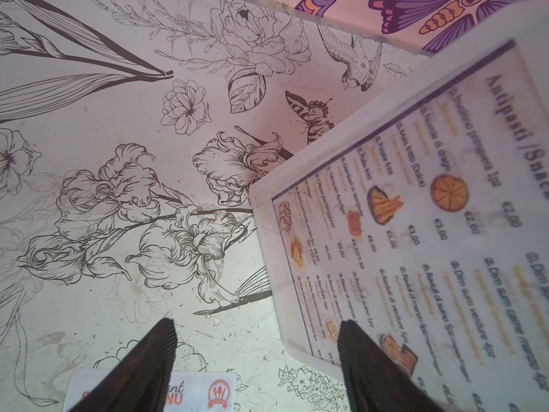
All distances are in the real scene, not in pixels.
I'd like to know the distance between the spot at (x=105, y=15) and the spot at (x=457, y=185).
Straight line: 36.8 centimeters.

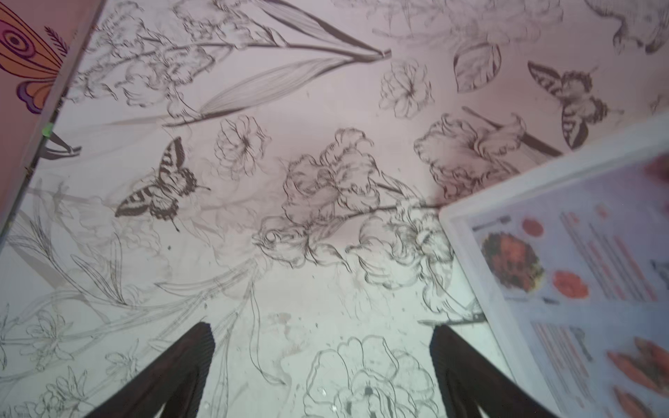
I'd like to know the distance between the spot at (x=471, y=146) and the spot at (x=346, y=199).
Straight line: 13.2 centimeters.

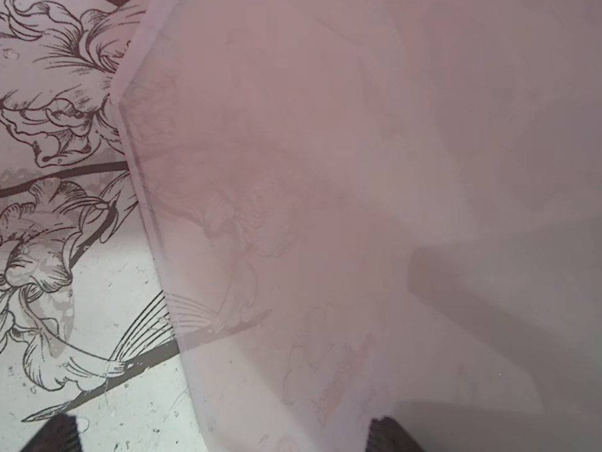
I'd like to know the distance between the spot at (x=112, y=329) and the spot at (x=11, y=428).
Straight line: 5.5 centimeters.

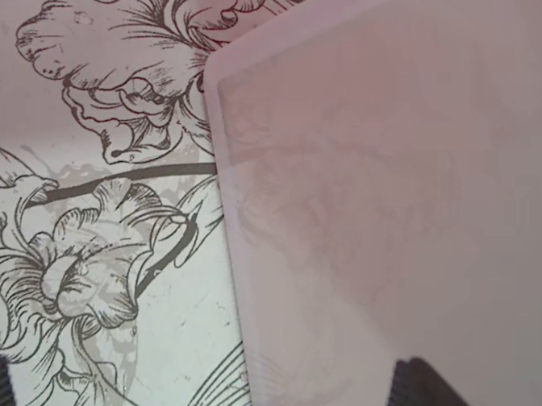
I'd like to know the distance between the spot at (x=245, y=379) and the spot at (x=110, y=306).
Straight line: 5.6 centimeters.

